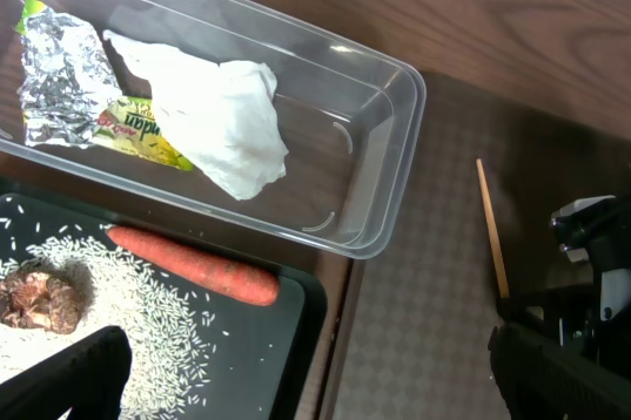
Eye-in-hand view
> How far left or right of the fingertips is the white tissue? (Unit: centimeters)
left 7.2 centimetres
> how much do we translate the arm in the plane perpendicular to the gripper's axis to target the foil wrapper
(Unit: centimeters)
left 18.0 centimetres and up 2.8 centimetres
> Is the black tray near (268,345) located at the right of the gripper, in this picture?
no
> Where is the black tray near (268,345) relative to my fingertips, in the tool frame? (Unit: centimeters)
left 3.5 centimetres, down 16.2 centimetres and forward 15.7 centimetres
